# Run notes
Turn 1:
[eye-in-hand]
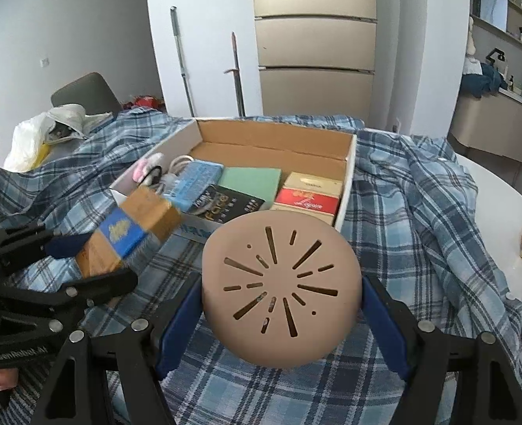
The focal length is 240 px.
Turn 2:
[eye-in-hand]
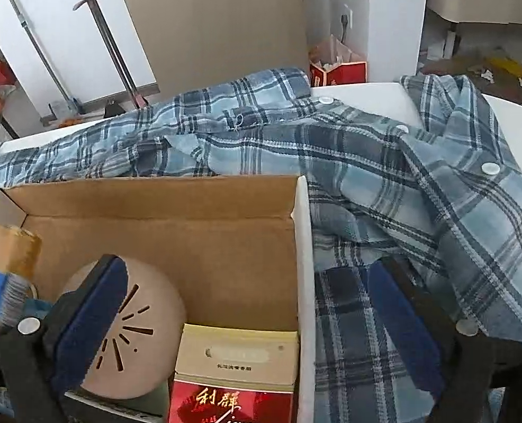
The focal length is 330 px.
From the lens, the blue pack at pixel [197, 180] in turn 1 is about 25.2 cm away.
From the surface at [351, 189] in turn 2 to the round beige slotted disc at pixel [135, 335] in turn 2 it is 15.2 cm.
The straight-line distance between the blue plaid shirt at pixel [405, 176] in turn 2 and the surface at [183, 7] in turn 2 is 88.6 cm.
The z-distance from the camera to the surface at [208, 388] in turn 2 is 13.2 cm.
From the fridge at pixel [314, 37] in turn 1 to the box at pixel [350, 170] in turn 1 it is 92.9 cm.
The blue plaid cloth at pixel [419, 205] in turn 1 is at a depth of 20.5 cm.
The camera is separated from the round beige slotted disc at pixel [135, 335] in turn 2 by 14.8 cm.
